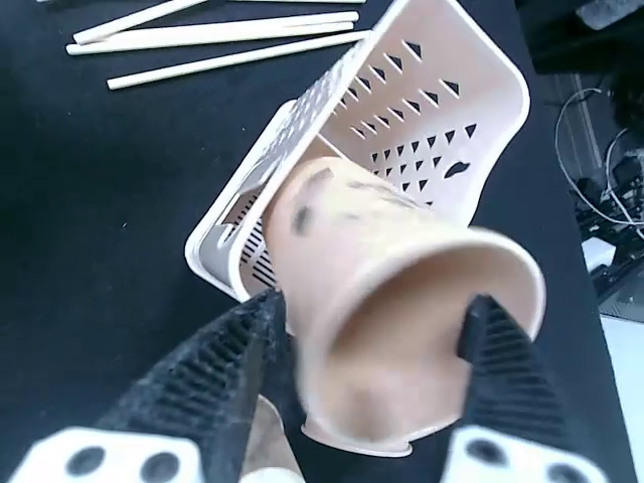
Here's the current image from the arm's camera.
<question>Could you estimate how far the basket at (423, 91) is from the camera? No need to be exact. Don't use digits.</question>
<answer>Twenty-five centimetres</answer>
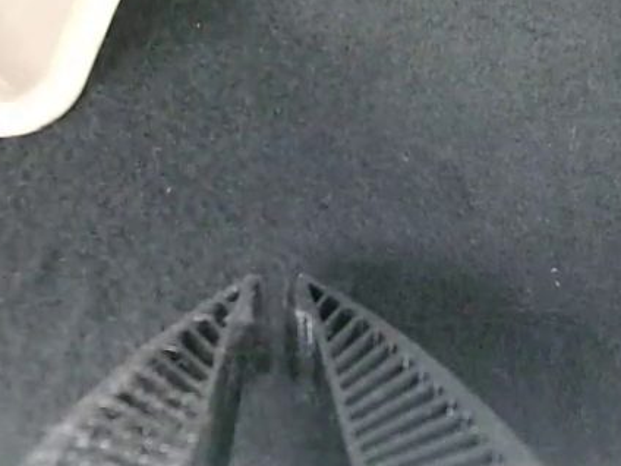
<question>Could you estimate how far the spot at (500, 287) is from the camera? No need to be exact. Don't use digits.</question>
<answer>Fourteen centimetres</answer>
